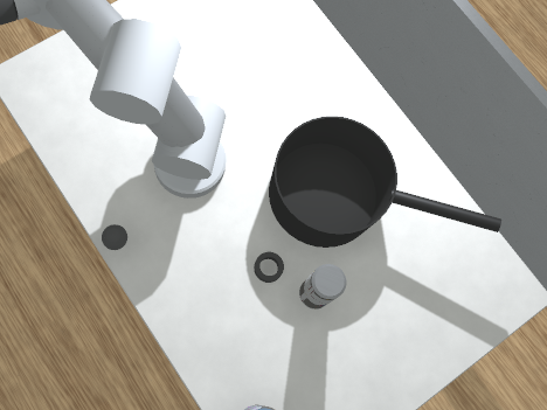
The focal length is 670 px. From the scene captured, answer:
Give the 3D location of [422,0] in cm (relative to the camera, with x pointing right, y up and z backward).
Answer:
(25.5, 35.1, -114.6)

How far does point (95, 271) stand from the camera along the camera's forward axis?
1914mm

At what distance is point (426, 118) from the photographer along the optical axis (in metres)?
1.36

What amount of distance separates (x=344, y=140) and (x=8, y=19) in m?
0.58

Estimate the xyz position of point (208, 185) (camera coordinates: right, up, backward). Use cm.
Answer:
(-11.0, 3.4, -113.4)

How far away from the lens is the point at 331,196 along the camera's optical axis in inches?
46.66

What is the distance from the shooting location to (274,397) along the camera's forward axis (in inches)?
42.80

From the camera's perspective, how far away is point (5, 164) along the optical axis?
1968mm

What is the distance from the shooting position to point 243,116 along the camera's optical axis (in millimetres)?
1212

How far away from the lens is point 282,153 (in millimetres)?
1139

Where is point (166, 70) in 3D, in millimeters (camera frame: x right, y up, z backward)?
(-137, 172, -844)

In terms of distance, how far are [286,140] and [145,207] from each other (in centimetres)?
27.1

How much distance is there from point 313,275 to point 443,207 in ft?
0.78

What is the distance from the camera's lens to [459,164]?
1.35 meters

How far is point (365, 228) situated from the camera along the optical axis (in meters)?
1.06
